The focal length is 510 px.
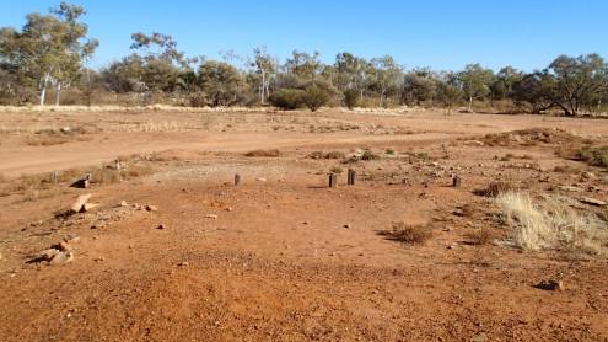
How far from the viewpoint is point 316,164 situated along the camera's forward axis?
15.7 meters

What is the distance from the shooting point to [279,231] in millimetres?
8150

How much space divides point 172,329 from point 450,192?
7685 mm

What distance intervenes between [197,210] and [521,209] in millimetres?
5793

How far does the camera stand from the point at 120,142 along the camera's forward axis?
23.4 meters

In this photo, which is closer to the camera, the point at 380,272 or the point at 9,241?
the point at 380,272

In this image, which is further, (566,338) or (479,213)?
(479,213)

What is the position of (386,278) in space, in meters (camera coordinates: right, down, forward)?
(0.99, 1.29, 6.17)

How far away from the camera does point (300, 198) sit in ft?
34.2

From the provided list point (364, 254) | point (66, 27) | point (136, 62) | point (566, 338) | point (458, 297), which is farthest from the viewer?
point (136, 62)

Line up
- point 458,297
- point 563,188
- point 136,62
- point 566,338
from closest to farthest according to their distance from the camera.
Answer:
1. point 566,338
2. point 458,297
3. point 563,188
4. point 136,62

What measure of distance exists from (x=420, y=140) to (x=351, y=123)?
32.5 ft

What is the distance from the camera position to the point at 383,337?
15.6 feet

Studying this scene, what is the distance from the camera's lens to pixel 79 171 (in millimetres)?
14739

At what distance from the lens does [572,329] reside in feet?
16.0

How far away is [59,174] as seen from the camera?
14.3 metres

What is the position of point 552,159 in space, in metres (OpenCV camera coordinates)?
(8.58, -0.40, 17.57)

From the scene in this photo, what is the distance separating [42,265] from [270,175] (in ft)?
24.2

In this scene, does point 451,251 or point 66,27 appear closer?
point 451,251

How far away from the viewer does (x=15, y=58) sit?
48937mm

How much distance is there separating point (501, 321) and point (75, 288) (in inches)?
183

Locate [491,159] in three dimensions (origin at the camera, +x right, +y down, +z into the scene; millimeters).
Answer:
(6301, -392, 17069)

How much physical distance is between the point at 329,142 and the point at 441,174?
1065cm
